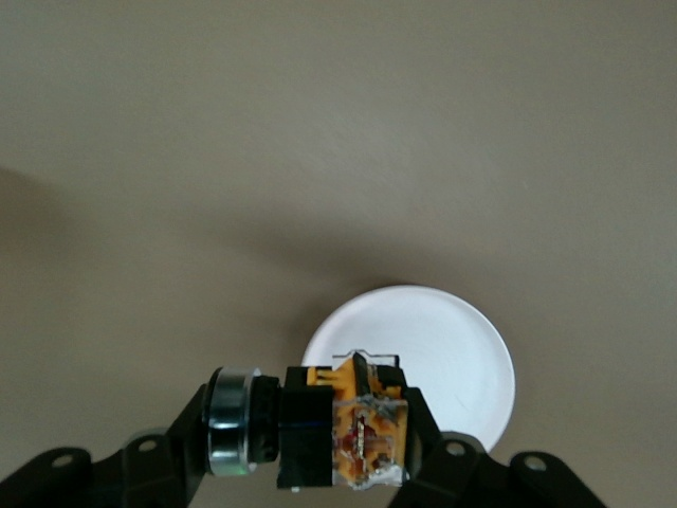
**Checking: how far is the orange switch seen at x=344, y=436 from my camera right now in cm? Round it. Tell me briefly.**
Around 13 centimeters.

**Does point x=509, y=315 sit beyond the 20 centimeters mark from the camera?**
Yes

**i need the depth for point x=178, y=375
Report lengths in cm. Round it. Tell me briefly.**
About 38 centimeters from the camera.

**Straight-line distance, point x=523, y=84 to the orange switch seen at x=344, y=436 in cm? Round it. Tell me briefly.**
Roughly 32 centimeters in a straight line.

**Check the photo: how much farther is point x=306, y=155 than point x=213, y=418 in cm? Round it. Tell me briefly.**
Close to 22 centimeters.

